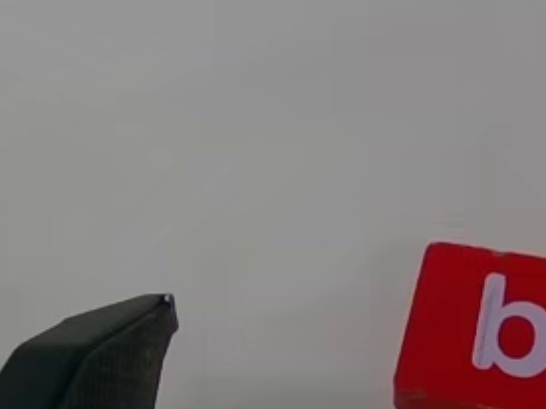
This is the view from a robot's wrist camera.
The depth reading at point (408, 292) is 14cm.
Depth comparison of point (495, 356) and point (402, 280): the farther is point (402, 280).
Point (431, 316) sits 13cm from the camera.
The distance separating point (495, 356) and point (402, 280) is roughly 3cm.
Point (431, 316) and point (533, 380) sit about 2cm from each other.
